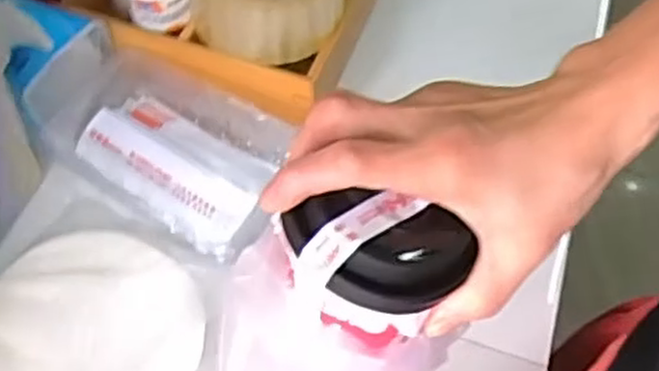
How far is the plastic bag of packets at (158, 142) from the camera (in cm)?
54.9
